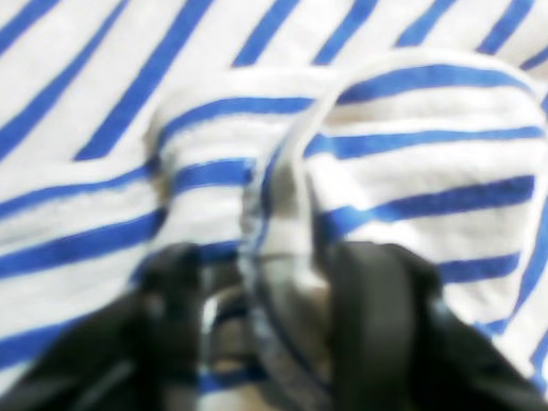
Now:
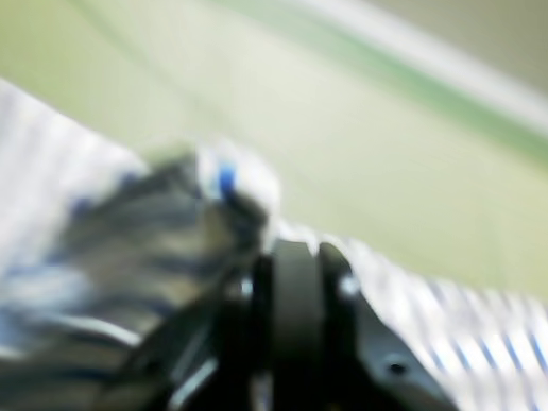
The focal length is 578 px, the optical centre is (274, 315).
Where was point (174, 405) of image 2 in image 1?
on the gripper
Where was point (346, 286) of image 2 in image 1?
on the gripper
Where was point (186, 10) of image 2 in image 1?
out of view
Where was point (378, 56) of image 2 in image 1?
out of view
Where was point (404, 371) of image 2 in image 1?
on the gripper
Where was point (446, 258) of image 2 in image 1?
out of view
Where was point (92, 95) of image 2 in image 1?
out of view
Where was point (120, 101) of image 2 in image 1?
out of view
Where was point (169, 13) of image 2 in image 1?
out of view
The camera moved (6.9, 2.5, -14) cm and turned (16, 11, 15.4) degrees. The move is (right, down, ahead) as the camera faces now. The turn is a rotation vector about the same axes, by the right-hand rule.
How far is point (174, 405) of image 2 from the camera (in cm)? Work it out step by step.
Match in image 1: it moves with the camera, so can't triangulate
Estimated depth ≈ 8.1 cm
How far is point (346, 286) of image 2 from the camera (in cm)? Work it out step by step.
Match in image 1: it moves with the camera, so can't triangulate
Estimated depth ≈ 10.4 cm
